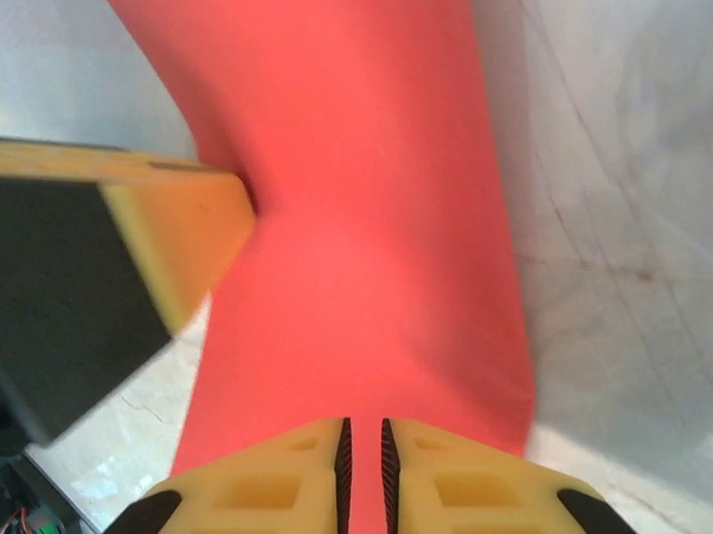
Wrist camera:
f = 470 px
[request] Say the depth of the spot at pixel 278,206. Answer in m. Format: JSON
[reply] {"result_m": 0.115}
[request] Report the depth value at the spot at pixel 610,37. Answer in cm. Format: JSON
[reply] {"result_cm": 6.8}
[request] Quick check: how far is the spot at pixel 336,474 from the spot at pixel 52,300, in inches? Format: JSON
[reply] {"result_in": 2.4}
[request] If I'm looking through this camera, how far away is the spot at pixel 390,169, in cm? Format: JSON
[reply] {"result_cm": 9.3}
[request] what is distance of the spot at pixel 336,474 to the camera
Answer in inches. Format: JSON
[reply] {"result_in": 2.9}
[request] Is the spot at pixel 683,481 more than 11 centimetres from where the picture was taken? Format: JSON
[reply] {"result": false}
